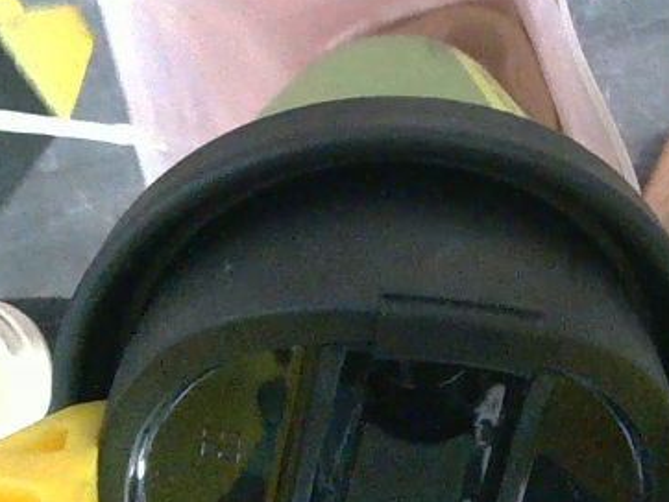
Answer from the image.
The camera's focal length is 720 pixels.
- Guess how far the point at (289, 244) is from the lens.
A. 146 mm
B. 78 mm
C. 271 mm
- B.
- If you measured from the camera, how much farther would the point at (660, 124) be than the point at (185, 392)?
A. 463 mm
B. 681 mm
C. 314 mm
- C.
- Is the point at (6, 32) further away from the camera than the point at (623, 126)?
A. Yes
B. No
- B.
